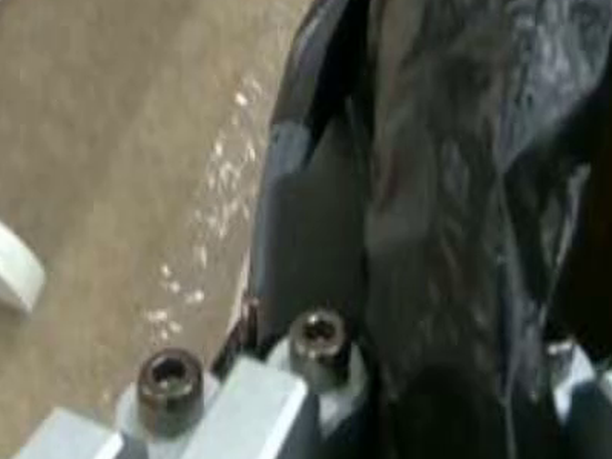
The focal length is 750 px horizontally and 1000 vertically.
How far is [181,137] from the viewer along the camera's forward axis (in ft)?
2.000

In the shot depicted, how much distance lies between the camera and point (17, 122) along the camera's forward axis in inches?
23.35

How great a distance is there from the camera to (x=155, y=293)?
55.7 centimetres

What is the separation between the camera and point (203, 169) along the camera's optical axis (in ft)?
1.974

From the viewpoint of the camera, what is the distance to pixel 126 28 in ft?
2.107

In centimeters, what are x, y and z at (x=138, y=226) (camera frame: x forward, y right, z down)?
(57.5, -12.7, -0.3)

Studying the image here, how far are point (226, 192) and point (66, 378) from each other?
15.9 cm

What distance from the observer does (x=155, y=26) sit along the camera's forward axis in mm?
647

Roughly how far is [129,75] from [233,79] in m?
0.087

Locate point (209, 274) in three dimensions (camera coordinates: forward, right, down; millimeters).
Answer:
(569, -73, 24)

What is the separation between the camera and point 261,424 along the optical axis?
0.082 meters

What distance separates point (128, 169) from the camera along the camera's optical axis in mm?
592

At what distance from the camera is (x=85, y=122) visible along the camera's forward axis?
0.602 meters

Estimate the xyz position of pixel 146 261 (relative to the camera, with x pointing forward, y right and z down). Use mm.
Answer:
(565, -119, 17)
